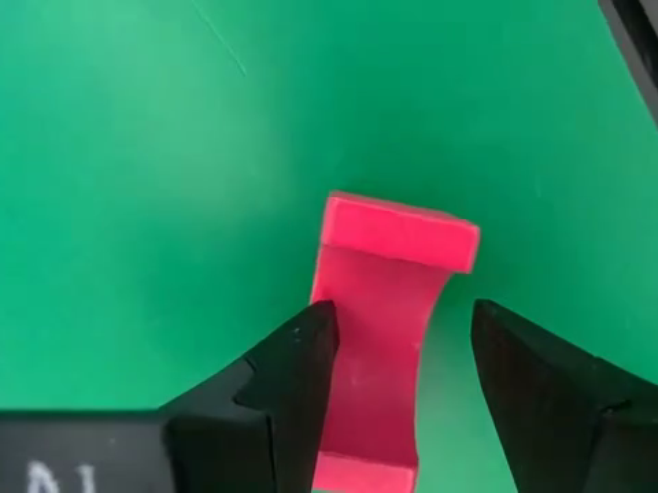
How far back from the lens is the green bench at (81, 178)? 10.9 centimeters.
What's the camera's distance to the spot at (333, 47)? 10.4 centimeters.
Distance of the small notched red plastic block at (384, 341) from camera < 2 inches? No.
